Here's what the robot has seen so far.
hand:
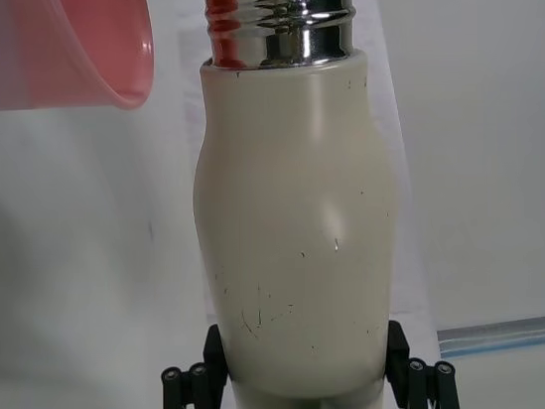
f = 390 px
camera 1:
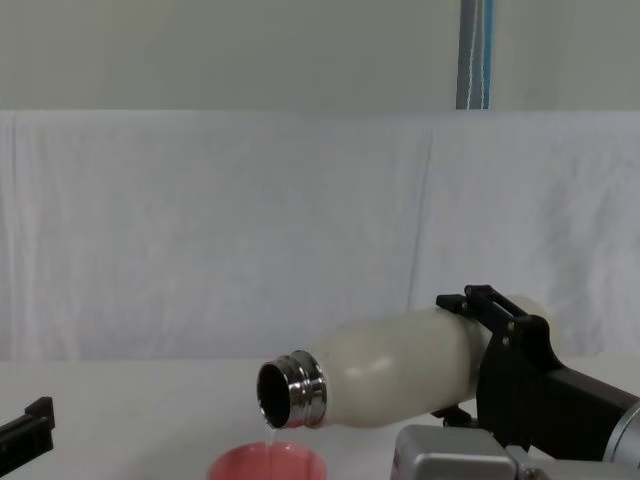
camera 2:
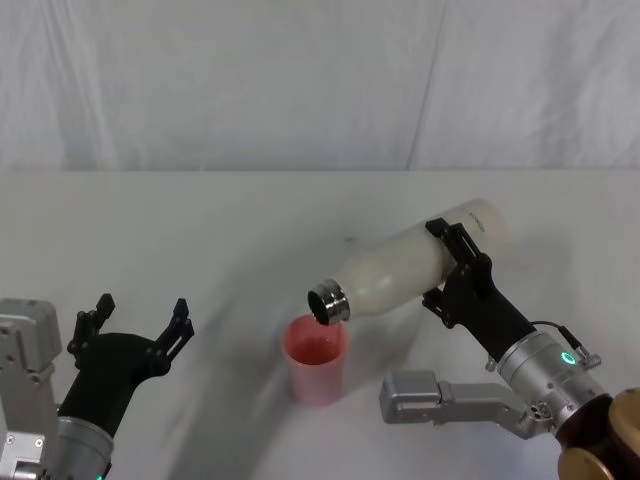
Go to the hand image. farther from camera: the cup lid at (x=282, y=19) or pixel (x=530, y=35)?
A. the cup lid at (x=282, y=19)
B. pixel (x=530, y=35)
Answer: B
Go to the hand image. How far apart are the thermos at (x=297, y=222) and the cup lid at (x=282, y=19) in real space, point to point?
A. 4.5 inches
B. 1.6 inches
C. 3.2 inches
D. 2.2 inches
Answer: D
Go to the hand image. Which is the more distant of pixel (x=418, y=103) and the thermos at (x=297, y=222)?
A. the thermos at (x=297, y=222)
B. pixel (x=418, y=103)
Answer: B
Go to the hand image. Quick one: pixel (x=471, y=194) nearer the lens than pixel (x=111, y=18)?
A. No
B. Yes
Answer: A
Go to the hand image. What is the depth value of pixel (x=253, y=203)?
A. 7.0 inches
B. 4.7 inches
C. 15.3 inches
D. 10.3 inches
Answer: B
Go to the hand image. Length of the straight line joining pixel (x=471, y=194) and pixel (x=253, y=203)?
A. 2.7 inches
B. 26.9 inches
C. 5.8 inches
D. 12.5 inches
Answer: B
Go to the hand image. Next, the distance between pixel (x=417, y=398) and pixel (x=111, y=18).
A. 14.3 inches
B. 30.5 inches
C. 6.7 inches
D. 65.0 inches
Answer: C
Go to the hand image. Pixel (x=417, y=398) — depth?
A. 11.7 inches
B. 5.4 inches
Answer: B
